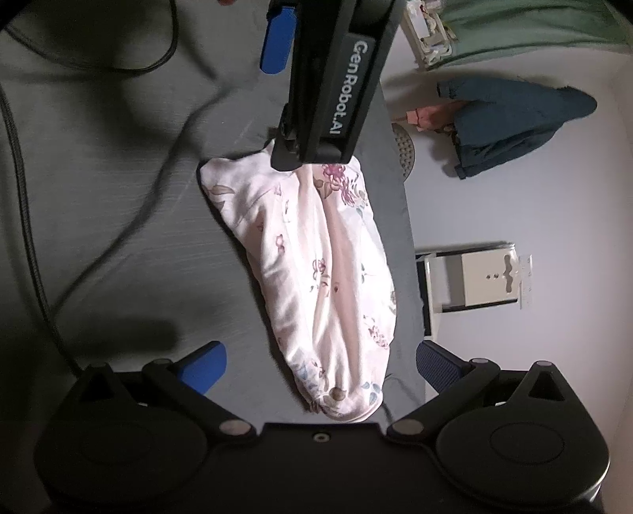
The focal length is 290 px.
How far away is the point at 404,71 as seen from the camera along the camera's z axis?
4.139 feet

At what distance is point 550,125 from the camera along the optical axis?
1.04 metres

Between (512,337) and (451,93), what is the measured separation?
4.821ft

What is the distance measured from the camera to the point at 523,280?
1.50 m

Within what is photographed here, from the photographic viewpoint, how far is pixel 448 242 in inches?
66.85

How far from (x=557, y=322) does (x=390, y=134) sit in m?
1.64

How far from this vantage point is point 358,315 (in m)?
0.28

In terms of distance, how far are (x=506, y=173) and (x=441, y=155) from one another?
0.42 m

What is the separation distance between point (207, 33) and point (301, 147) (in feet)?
0.73

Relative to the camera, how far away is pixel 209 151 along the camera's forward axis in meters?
0.20

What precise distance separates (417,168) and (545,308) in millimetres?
1206

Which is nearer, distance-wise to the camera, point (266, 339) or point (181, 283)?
point (181, 283)

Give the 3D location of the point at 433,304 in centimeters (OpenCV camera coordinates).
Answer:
(57.3, 15.3, 142.5)

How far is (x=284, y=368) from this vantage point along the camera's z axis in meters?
0.25

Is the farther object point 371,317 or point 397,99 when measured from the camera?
point 397,99

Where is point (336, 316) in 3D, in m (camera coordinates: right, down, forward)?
(0.015, 0.040, 0.274)

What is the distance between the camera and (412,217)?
178.4 cm

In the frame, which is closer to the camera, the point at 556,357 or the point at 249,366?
the point at 249,366

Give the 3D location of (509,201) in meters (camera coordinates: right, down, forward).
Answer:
(1.120, -0.432, 1.466)

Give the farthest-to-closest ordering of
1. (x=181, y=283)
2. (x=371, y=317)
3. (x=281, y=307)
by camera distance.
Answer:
1. (x=371, y=317)
2. (x=281, y=307)
3. (x=181, y=283)

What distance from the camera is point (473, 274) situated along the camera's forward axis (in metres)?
1.60

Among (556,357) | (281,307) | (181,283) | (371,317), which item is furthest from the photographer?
(556,357)

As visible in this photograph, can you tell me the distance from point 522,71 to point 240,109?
1.78m
